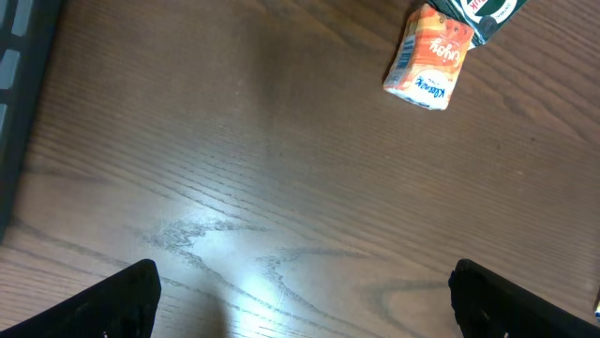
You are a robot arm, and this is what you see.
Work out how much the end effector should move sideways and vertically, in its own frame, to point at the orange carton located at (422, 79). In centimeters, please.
10.0 right, 2.9 up
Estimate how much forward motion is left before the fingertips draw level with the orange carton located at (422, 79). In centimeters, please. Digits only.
18.8
